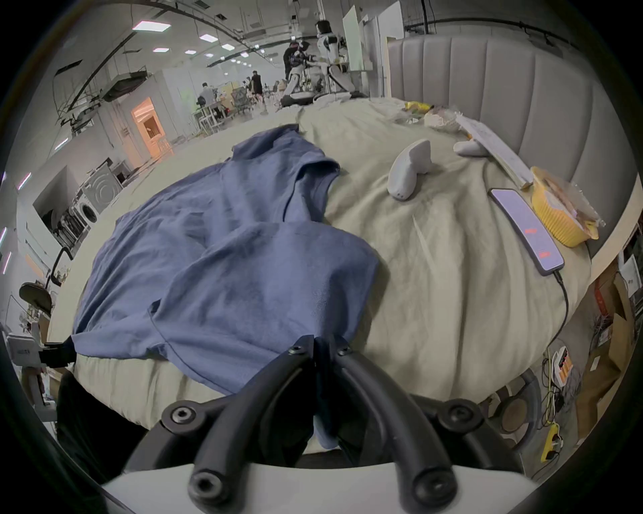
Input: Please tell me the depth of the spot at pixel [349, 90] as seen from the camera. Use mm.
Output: About 1966 mm from the camera.
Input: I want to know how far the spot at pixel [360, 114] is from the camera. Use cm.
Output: Estimated at 50.4 cm.
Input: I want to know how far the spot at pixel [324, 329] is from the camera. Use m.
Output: 0.117 m, roughly.
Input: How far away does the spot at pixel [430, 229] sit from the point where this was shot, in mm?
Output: Somewhere near 187 mm.
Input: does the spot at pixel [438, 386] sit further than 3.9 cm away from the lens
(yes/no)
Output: yes
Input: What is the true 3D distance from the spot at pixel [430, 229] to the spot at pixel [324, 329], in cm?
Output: roughly 15.8 cm
